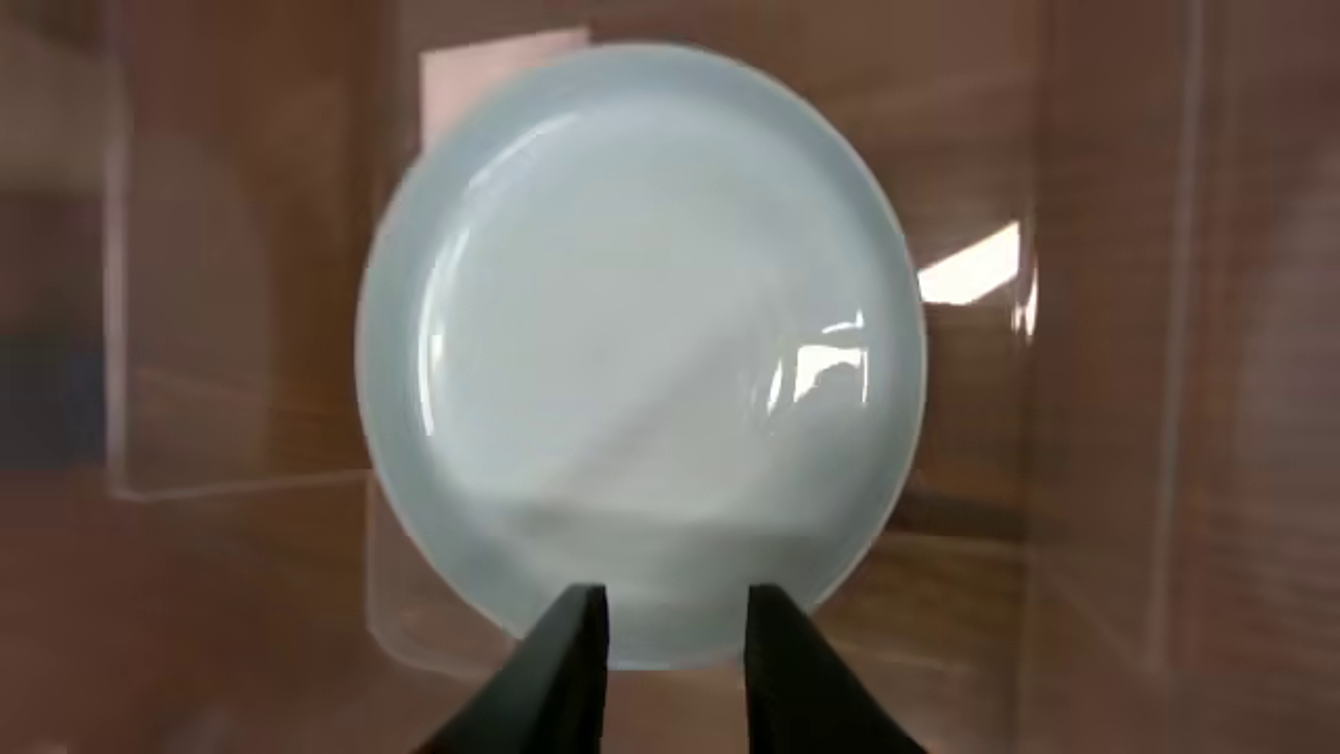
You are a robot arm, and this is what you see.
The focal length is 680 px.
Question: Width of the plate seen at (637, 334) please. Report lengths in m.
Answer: 0.176 m.

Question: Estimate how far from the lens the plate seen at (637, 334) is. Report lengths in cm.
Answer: 21.2 cm.

